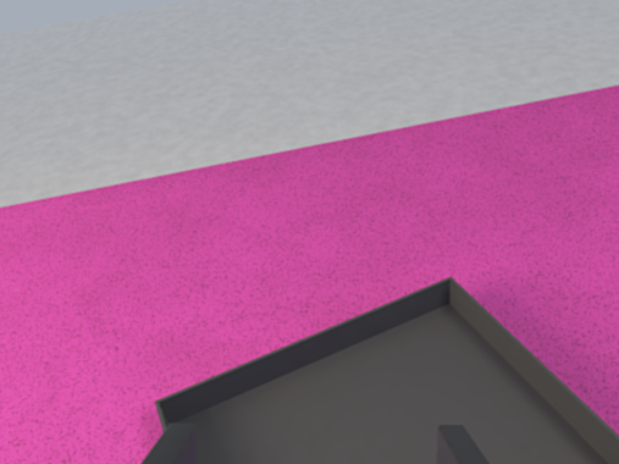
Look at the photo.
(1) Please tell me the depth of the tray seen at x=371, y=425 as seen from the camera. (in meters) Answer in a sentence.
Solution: I'd estimate 0.350 m.
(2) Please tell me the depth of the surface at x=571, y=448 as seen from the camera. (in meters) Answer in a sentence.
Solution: I'd estimate 0.320 m.
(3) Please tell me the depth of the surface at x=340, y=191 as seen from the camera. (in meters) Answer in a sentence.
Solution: I'd estimate 0.575 m.
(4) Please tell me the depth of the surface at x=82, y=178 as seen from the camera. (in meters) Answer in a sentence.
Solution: I'd estimate 2.354 m.
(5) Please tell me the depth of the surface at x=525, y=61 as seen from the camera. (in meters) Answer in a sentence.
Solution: I'd estimate 2.715 m.
